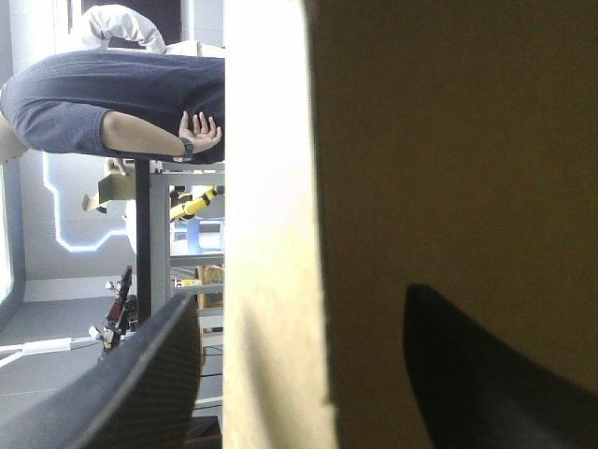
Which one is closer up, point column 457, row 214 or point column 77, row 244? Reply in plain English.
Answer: Depth-wise, of point column 457, row 214 and point column 77, row 244, the nearer is point column 457, row 214.
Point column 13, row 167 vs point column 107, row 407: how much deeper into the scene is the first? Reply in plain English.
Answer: In this image, point column 13, row 167 is behind point column 107, row 407 by roughly 5.05 m.
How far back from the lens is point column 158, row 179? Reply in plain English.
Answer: Looking through the camera, point column 158, row 179 is about 1.73 m away.
